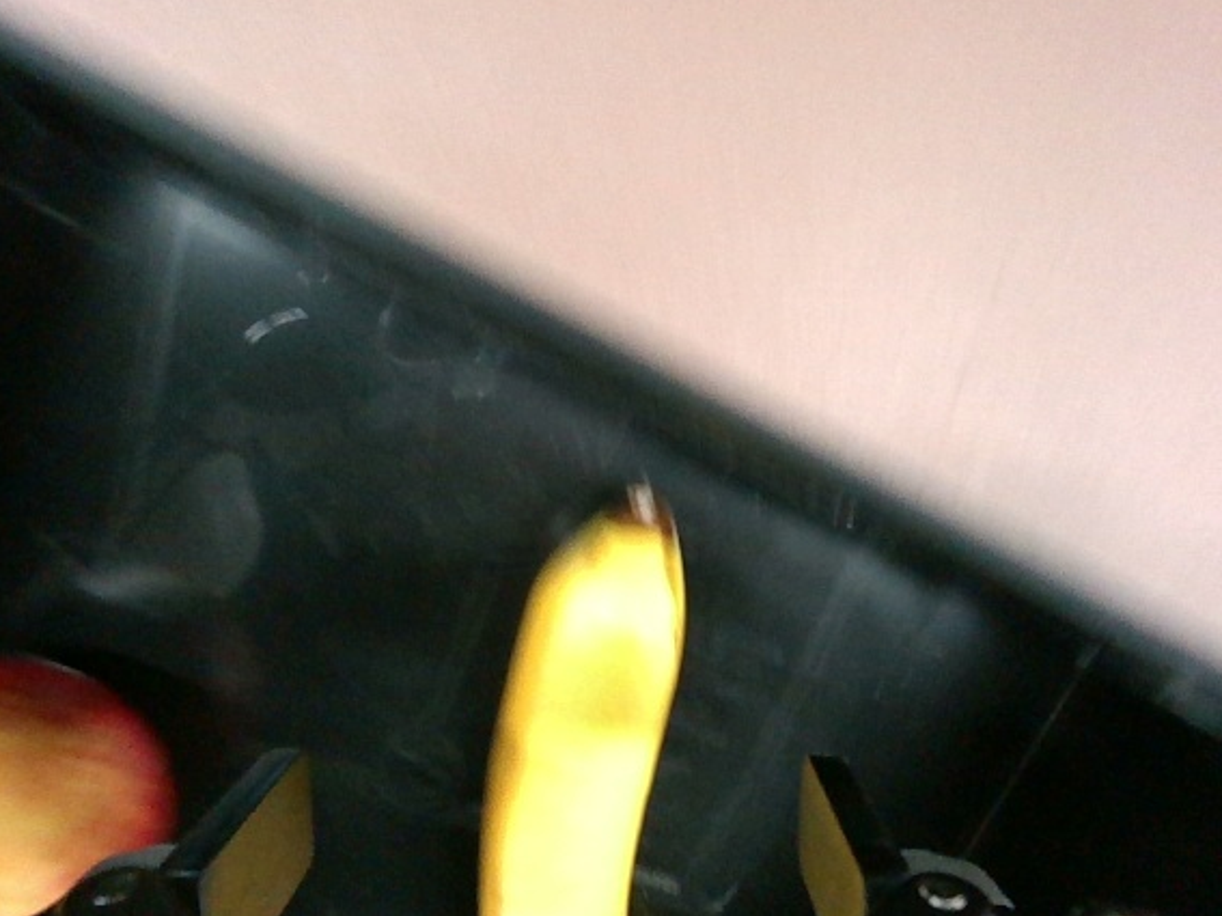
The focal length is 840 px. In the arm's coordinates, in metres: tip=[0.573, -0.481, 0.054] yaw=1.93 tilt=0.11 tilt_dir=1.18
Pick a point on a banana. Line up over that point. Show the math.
Banana: pixel (582, 738)
Spot straight below the gripper: (554, 755)
Error right in the picture ≈ 0.007 m
Error up in the picture ≈ 0.004 m
Picture right, in the arm's axes = (cos(yaw), sin(yaw)) = (cos(1.93), sin(1.93)) = (-0.352, 0.936)
Picture up, in the arm's axes = (-sin(yaw), cos(yaw)) = (-0.936, -0.352)
Move = error right × picture right + error up × picture up = 0.007 × (-0.352, 0.936) + 0.004 × (-0.936, -0.352) = (-0.006, 0.005) m
New position = tip + move = (0.573, -0.481) + (-0.006, 0.005) = (0.567, -0.476) m
Length of the move = √((-0.006)² + 0.005²) = 0.008 m
Lined up to begin with (within 0.02 m)? 0.008 < 0.02, so yes
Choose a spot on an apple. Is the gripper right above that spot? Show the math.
Apple: pixel (20, 787)
Spot straight below the gripper: (554, 755)
Error right in the picture ≈ -0.105 m
Error up in the picture ≈ 0.006 m (measured in the arm's xy plane; from this camera angle, the point appears below the landing spot)
Picture right, in the arm's axes = (cos(yaw), sin(yaw)) = (cos(1.93), sin(1.93)) = (-0.352, 0.936)
Picture up, in the arm's axes = (-sin(yaw), cos(yaw)) = (-0.936, -0.352)
Move = error right × picture right + error up × picture up = -0.105 × (-0.352, 0.936) + 0.006 × (-0.936, -0.352) = (0.031, -0.100) m
New position = tip + move = (0.573, -0.481) + (0.031, -0.100) = (0.604, -0.581) m
Length of the move = √(0.031² + (-0.100)²) = 0.105 m
Lined up (within 0.02 m)? 0.105 ≥ 0.02, so no
